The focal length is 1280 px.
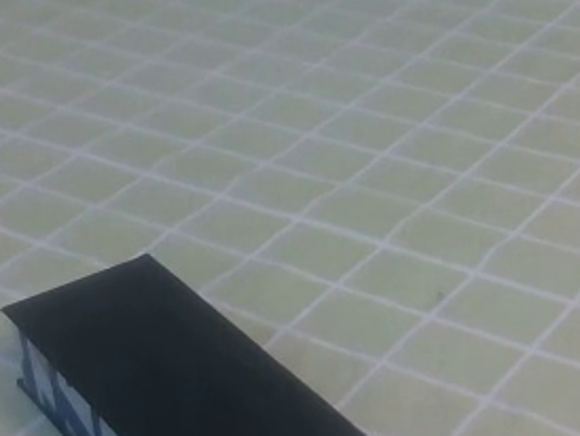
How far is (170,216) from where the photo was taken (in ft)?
2.239

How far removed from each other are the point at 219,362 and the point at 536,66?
16.60 inches

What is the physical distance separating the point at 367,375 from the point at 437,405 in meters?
0.036

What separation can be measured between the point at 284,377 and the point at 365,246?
0.602ft

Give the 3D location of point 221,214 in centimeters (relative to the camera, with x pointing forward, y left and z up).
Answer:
(68.2, 3.6, 0.2)

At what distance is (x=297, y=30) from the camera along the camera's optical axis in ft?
2.963

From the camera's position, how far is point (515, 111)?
2.546ft

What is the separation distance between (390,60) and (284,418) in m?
0.441

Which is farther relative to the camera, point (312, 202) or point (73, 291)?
point (312, 202)

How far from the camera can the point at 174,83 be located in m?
0.839

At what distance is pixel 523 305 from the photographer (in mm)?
591

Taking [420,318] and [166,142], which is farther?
[166,142]

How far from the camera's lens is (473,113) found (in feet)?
2.545

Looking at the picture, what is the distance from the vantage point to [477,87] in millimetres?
809

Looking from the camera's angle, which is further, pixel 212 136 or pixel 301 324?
pixel 212 136

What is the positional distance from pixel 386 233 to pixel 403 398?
140mm

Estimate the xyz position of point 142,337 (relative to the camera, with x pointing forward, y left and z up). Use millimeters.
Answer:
(503, 58, -47)

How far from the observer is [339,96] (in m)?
0.806

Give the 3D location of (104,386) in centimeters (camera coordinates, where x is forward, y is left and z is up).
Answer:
(47.9, 7.0, -6.3)

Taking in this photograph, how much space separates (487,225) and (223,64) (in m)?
0.268

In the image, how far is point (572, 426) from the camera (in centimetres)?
51.1
